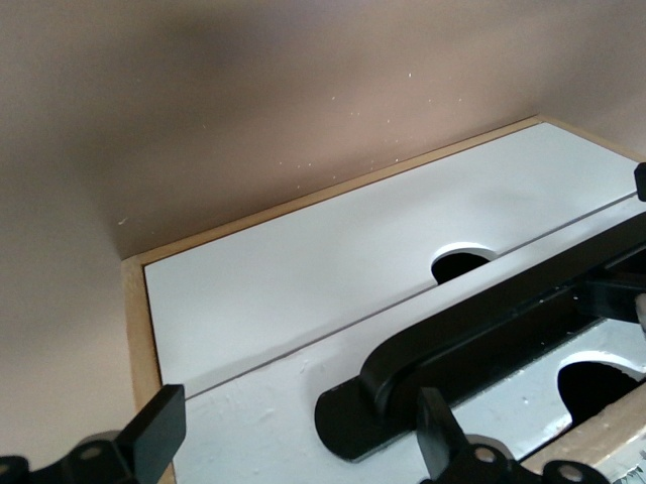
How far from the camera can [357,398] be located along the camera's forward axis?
163 mm

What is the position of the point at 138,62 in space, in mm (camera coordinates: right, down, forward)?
(-89, -88, 185)

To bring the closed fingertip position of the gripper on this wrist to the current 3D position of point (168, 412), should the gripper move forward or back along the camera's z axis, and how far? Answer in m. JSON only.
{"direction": "back", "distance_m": 0.028}

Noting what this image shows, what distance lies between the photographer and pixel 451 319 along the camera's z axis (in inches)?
6.47

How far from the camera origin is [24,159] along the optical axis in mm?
187

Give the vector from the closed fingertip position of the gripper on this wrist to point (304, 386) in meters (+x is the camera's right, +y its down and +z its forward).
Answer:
(0.000, 0.002, 0.013)

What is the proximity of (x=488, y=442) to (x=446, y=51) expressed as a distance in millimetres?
233

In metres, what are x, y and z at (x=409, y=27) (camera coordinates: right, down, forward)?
(0.051, -0.134, 0.237)

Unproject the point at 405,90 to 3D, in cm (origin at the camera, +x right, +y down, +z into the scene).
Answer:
(5.3, -10.5, 26.3)

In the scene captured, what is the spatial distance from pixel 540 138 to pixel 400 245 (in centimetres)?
17.2

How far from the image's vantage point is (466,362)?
161mm

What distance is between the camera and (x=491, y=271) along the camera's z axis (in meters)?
0.217

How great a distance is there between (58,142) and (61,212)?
4.0 cm

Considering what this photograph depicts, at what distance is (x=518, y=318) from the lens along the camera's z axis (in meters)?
0.167

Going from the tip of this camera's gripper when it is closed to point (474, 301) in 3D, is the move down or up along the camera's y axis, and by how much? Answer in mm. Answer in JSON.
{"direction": "up", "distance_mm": 38}

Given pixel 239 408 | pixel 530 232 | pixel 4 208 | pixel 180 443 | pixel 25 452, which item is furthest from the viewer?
pixel 25 452

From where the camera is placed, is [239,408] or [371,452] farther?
[239,408]

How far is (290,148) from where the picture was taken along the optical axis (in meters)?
0.250

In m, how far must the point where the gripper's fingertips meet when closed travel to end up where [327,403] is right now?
0.012

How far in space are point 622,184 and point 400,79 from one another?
0.167 metres

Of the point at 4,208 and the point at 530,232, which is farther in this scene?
the point at 530,232

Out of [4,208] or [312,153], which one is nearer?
[4,208]

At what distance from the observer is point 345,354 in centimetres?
18.8

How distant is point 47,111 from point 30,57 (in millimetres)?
23

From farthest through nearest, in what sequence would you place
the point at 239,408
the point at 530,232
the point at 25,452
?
1. the point at 25,452
2. the point at 530,232
3. the point at 239,408

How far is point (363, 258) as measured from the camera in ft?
0.776

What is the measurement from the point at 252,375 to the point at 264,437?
0.030 m
